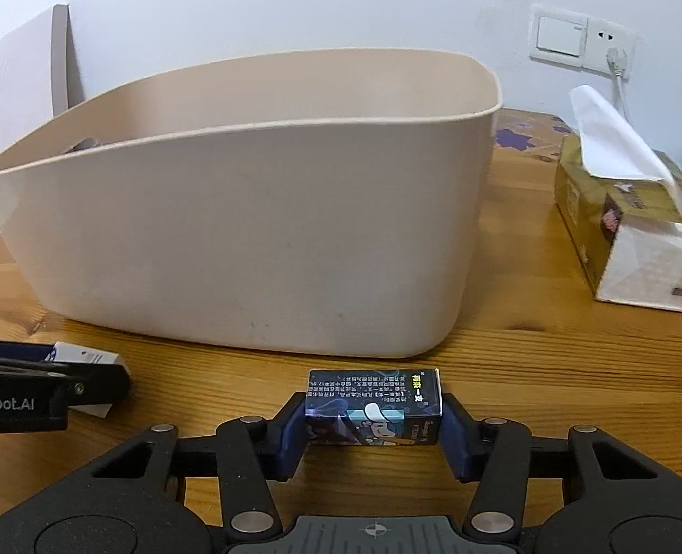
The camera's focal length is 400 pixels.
Let me check the distance from point (458, 277) to the small dark-blue printed box @ (375, 407).
6.5 cm
What is the Euclidean distance between point (122, 180) and point (536, 388)?
It's about 19.7 cm.
How far away does point (122, 180) sit from the point where this was shot?
About 13.1 cm.
